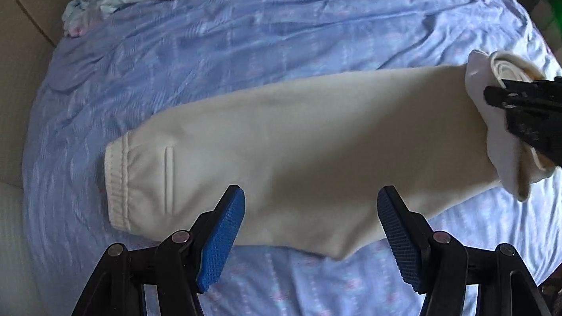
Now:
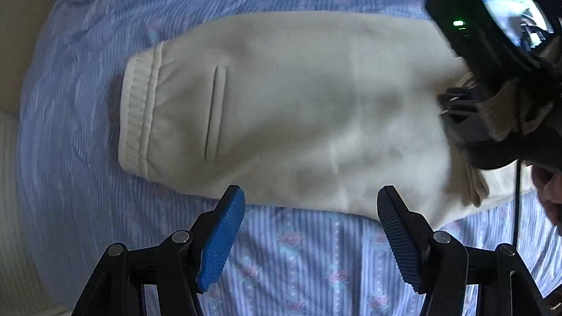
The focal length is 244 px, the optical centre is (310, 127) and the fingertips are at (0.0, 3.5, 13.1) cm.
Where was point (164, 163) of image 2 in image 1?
[140, 221]
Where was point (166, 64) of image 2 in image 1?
[132, 149]
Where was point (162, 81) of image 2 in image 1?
[130, 162]
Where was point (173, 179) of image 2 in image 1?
[148, 232]
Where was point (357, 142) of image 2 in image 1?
[270, 191]
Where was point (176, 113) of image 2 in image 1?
[143, 185]
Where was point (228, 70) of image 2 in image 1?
[174, 149]
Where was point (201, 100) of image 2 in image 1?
[158, 174]
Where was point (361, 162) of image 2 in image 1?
[275, 205]
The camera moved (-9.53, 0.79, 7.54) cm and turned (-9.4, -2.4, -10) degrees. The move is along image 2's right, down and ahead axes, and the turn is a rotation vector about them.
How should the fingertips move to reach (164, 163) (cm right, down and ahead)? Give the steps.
Same point in image 1: (140, 221)
Lens distortion: too large to triangulate
Estimated depth ≈ 20.6 cm
Right of the camera ≈ -14.4 cm
Down from the camera ≈ 3.6 cm
Offset = (right, down, depth) − fingertips = (-14.4, 3.6, 20.6) − (0.0, 3.5, 13.1) = (-14.4, 0.1, 7.5) cm
Between the fingers? no
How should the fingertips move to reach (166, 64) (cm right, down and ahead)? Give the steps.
Same point in image 1: (132, 149)
Lens distortion: too large to triangulate
Estimated depth ≈ 22.4 cm
Right of the camera ≈ -15.5 cm
Down from the camera ≈ -6.8 cm
Offset = (right, down, depth) − fingertips = (-15.5, -6.8, 22.4) − (0.0, 3.5, 13.1) = (-15.5, -10.3, 9.3) cm
Between the fingers? no
